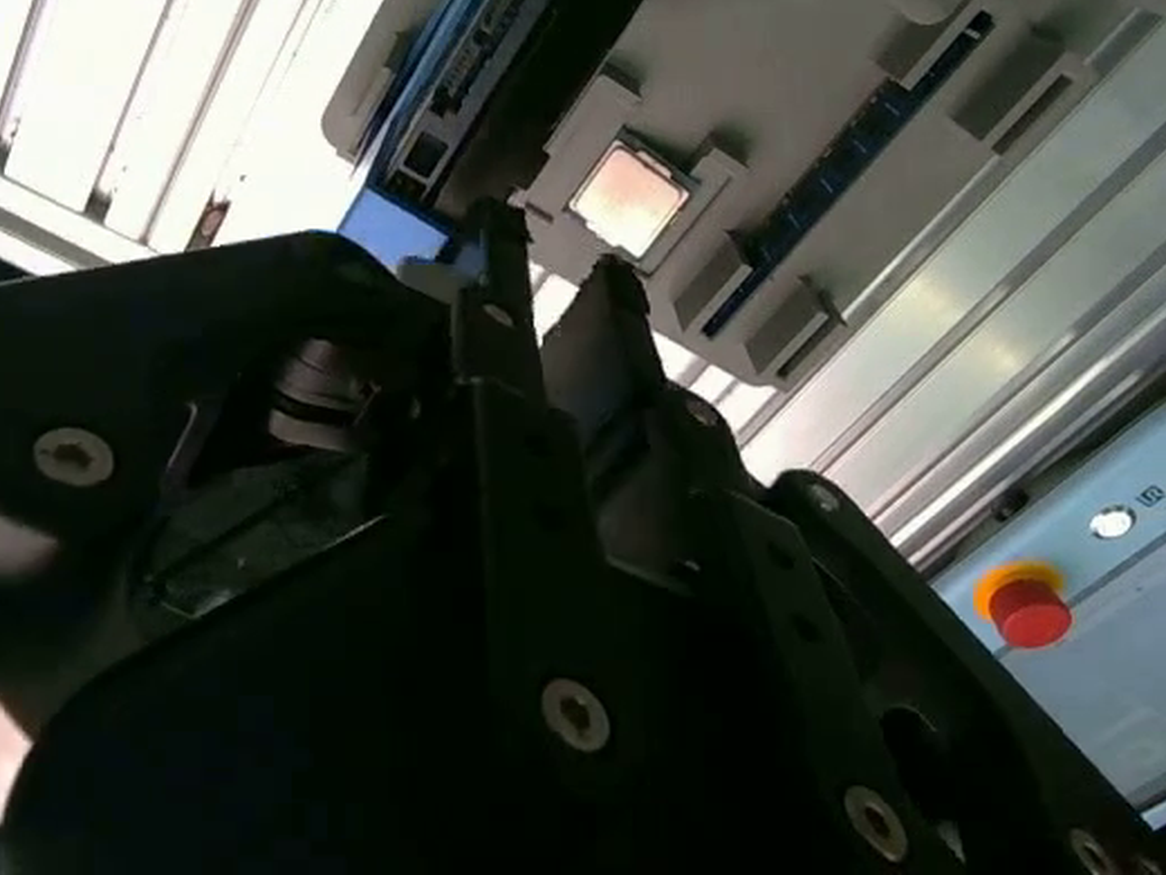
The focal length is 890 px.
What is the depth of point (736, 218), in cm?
32.6
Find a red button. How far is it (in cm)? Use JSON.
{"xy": [1030, 615], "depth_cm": 37.0}
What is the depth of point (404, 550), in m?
0.08
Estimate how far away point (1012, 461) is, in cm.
39.4
